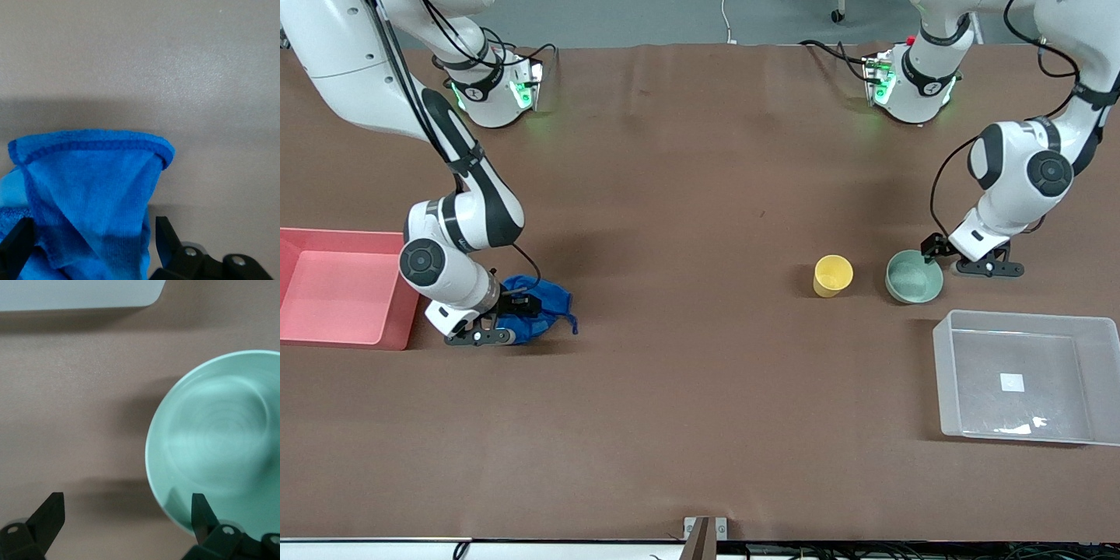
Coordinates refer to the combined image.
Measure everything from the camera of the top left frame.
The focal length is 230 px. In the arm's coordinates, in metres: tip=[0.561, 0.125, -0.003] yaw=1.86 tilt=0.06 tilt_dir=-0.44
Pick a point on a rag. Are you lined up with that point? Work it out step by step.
Rag: pixel (90, 181)
Spot straight below the gripper: (94, 223)
Gap right in the image ≈ 0.002 m
Gap up in the image ≈ 0.042 m
Image right, in the arm's axes = (cos(yaw), sin(yaw)) = (cos(1.86), sin(1.86)) = (-0.285, 0.958)
Image up, in the arm's axes = (-sin(yaw), cos(yaw)) = (-0.958, -0.285)
Move = gap right × image right + gap up × image up = 0.002 × (-0.285, 0.958) + 0.042 × (-0.958, -0.285) = (-0.041, -0.010) m
Target = tip + move = (0.561, 0.125) + (-0.041, -0.010) = (0.520, 0.115) m
Length of the move = √((-0.041)² + (-0.010)²) = 0.042 m
Lined up (within 0.02 m)? 0.042 ≥ 0.02, so no
